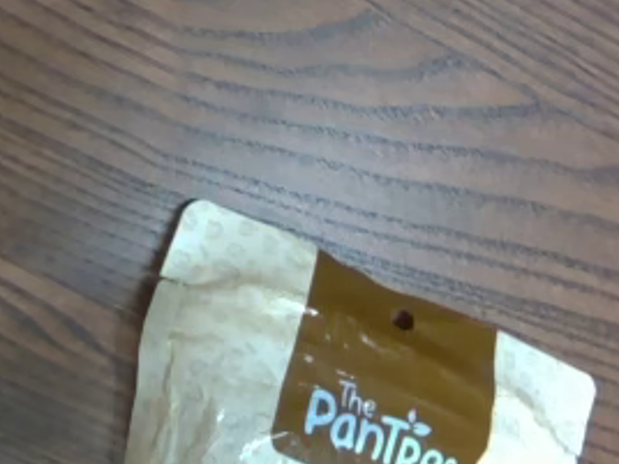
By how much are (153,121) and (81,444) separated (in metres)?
0.10

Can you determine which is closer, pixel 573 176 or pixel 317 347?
pixel 317 347

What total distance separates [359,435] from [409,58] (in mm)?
120

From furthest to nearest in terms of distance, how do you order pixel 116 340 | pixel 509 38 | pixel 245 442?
pixel 509 38 > pixel 116 340 > pixel 245 442

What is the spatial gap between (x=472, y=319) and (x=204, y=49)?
0.407 ft

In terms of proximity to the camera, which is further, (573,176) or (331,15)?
(573,176)

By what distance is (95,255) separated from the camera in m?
0.23

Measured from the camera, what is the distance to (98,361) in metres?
0.23

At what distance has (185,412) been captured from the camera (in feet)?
0.67

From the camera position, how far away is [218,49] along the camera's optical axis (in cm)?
23.6

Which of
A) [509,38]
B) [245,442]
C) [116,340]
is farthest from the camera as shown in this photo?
[509,38]

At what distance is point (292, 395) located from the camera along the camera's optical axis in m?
0.21

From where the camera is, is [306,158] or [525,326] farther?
[525,326]

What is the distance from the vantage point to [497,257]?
26.6 cm

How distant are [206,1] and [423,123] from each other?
8.0 centimetres

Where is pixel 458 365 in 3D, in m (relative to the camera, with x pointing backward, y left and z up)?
(-0.244, -0.045, -0.042)

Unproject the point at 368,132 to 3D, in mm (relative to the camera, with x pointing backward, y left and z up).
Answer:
(-251, -17, 31)

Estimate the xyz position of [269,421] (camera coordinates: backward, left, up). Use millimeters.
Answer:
(-209, 12, -53)

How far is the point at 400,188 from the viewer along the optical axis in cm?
25.5

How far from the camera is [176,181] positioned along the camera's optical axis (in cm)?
23.3

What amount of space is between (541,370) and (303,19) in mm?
140

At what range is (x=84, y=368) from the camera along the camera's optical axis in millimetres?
225

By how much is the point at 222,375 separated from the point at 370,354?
0.05 metres
